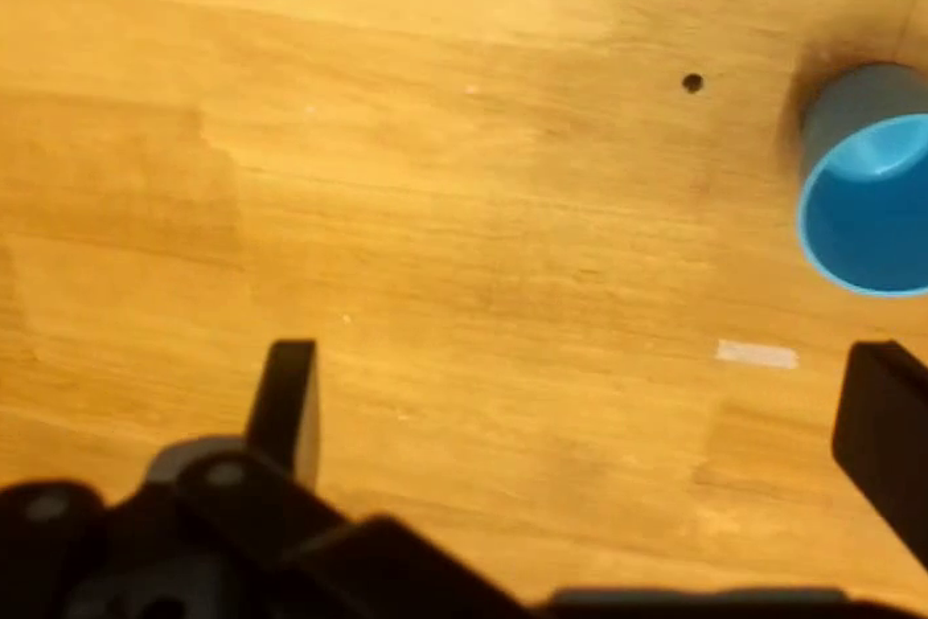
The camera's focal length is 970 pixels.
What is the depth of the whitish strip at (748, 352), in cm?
49.1
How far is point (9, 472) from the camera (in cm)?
72.0
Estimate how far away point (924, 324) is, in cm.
48.2
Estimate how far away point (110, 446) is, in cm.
67.7
